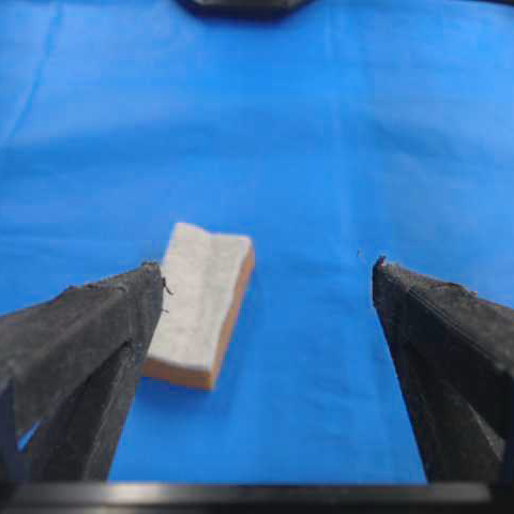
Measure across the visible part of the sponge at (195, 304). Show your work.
True size ≈ 10.3 cm
Endpoints: (173, 383), (215, 234)
Apparent size = √((215 - 173)² + (383 - 234)²) = 155 px
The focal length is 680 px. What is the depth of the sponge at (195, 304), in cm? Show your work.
Distance = focal length · true size / apparent size = 680 · 10.3 / 155 = 45.2 cm
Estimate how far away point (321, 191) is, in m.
0.53
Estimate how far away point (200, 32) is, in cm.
66.5
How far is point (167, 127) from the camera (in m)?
0.57
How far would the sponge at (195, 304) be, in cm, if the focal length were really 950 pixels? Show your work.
Distance = focal length · true size / apparent size = 950 · 10.3 / 155 = 63.1 cm
